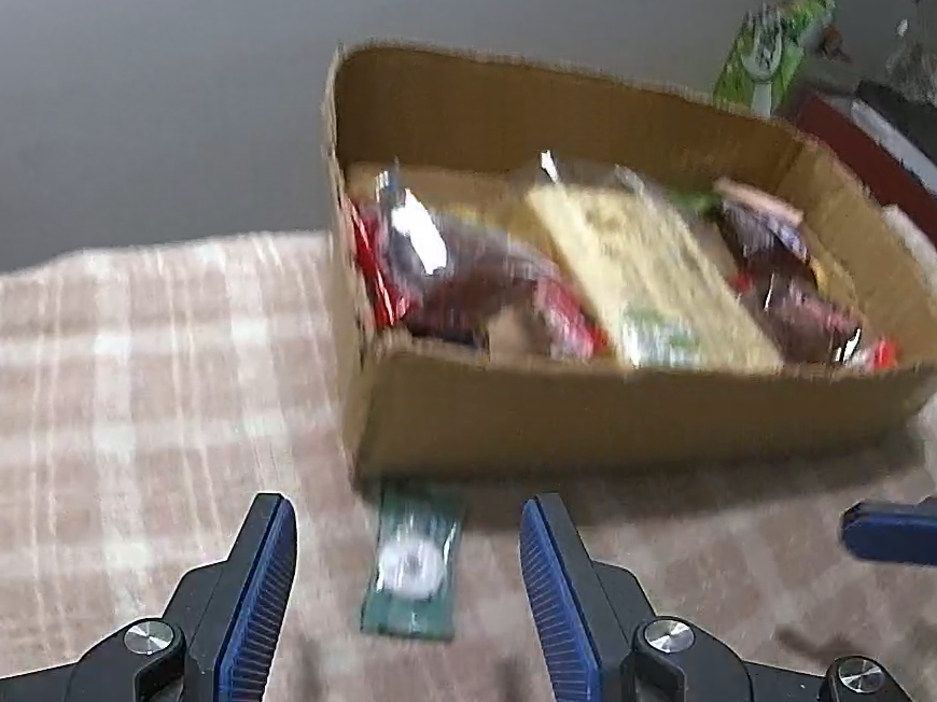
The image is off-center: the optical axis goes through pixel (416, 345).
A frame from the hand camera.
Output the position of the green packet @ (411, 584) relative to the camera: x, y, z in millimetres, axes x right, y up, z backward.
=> (1, -66, -174)
